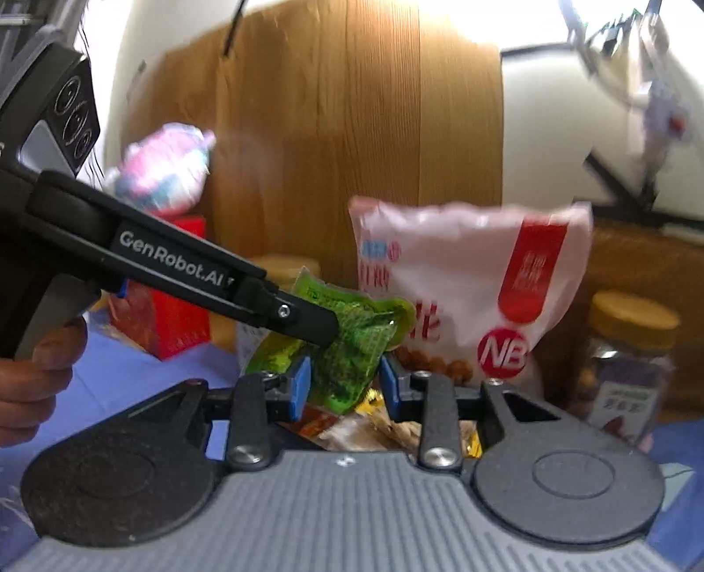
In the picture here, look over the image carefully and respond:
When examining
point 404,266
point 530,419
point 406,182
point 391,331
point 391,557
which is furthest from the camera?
point 406,182

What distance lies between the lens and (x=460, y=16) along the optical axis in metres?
0.256

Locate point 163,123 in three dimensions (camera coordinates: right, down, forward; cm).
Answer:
(-34.3, -30.2, 50.4)

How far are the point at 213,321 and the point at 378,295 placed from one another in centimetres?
31.2

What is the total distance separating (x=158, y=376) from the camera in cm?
36.5

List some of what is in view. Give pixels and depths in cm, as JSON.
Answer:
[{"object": "red box", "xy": [163, 317], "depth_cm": 40.8}, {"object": "plush toy", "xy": [163, 171], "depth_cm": 37.0}]

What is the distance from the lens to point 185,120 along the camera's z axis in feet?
1.569

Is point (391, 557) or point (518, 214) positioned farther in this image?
point (518, 214)

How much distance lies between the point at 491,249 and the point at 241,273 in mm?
219

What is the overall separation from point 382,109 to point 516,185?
0.164 m

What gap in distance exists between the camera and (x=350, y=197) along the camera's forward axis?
0.369 meters

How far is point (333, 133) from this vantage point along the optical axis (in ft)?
1.176

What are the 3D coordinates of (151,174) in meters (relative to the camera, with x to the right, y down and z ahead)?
(-0.251, -0.141, 0.359)

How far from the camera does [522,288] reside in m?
0.245

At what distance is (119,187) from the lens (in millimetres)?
362

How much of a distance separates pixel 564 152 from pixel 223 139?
18.02 inches

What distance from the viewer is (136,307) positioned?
0.420 m

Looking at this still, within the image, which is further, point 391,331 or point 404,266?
point 404,266
